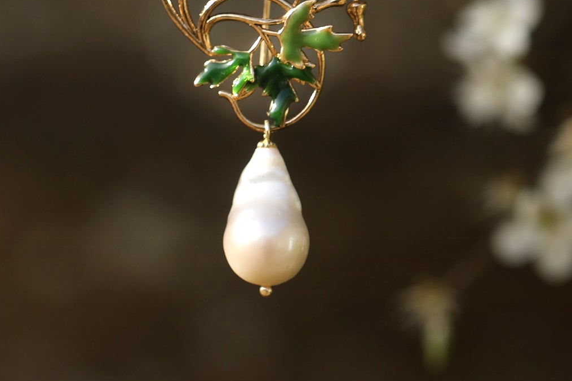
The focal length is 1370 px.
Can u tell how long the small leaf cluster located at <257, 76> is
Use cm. 1.5 cm or so.
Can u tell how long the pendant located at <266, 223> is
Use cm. 1.9 cm or so.
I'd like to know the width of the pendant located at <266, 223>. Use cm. I'd put it at 1.0 cm.
